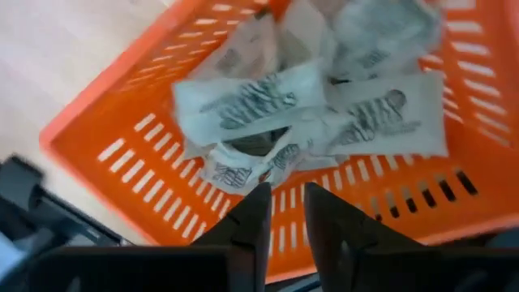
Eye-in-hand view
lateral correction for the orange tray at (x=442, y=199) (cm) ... 5.9 to the right
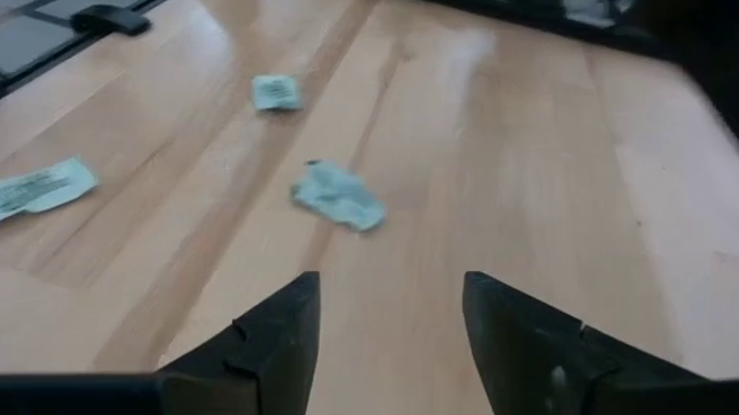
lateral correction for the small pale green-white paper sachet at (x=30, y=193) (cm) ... 17.5 to the left
